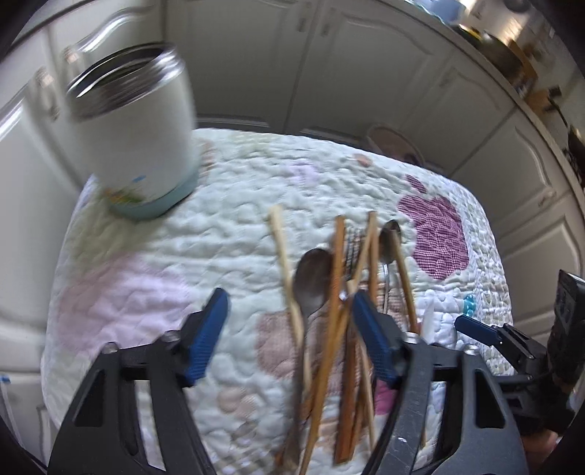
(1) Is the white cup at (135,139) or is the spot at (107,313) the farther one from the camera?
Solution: the spot at (107,313)
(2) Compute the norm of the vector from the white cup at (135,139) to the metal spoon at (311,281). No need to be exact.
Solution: 16 cm
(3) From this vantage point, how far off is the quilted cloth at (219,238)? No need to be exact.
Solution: 18 cm
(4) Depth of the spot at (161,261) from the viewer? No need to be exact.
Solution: 16 cm
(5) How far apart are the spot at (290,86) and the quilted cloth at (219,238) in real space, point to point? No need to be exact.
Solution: 70 cm
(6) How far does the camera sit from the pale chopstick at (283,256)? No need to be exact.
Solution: 18 cm
